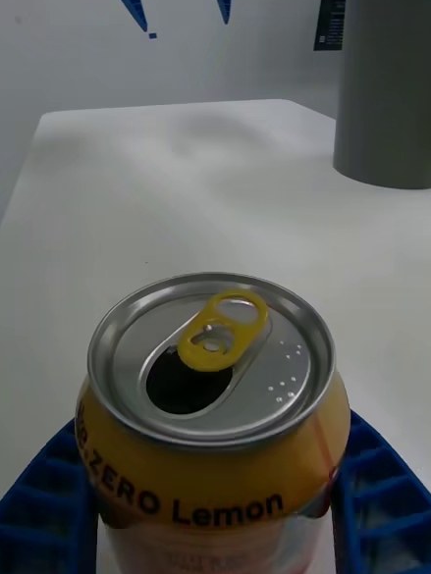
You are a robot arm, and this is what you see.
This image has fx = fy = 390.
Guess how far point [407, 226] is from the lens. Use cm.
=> 41.9 cm.
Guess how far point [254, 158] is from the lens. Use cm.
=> 61.7 cm.
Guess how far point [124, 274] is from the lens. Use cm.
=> 33.3 cm.
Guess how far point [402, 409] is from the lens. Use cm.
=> 22.3 cm.
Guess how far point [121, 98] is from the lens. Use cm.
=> 152.9 cm.
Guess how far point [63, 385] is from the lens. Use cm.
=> 23.3 cm.
